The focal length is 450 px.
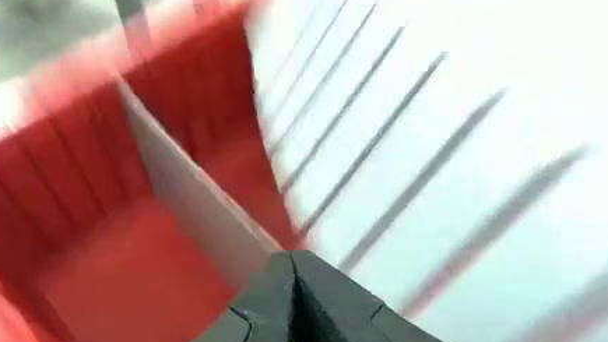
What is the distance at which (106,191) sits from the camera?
424 mm

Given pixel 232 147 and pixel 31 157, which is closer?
pixel 31 157

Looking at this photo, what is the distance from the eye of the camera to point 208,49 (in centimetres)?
42.4

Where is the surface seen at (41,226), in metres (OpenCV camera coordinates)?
(-0.240, 0.051, 0.385)

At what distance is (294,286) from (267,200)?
15.56 inches

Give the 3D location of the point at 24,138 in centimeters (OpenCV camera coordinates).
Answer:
(-22.2, -2.6, 33.6)

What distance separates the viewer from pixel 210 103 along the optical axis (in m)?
0.460

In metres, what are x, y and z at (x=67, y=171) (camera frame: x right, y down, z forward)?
(-0.209, 0.000, 0.379)

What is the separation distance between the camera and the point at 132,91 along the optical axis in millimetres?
385

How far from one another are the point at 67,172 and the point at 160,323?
164 mm

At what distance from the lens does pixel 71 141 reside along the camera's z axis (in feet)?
1.205

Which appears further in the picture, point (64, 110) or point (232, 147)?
point (232, 147)

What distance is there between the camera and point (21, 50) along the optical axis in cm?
186.8

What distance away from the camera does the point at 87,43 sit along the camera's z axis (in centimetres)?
192.0

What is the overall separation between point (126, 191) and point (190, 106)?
0.357 feet

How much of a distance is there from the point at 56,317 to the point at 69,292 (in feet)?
0.090

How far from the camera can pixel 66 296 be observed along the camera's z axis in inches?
16.08

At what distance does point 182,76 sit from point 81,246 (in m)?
0.198

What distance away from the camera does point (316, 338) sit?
0.078 metres
